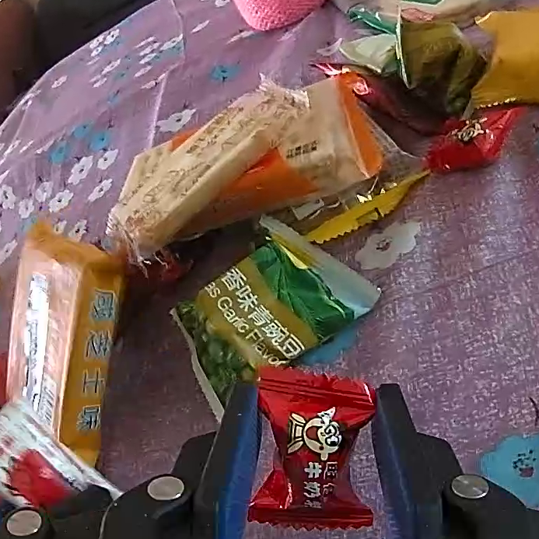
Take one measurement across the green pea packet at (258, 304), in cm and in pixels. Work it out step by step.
Physical size ≈ 5.9 cm
Opposite edges: (192, 353), (328, 254)
Size in the image = √((328 − 192)² + (353 − 254)²) = 168 px
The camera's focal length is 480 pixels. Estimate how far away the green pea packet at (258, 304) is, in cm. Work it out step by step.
Depth = focal length × physical size ÷ size in the image = 480 × 5.9 ÷ 168 = 16.9 cm
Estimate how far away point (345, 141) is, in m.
0.170
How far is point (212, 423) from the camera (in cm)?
16.2
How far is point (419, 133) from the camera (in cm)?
20.3
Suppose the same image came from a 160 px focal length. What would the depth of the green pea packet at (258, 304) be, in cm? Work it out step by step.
Depth = focal length × physical size ÷ size in the image = 160 × 5.9 ÷ 168 = 5.6 cm
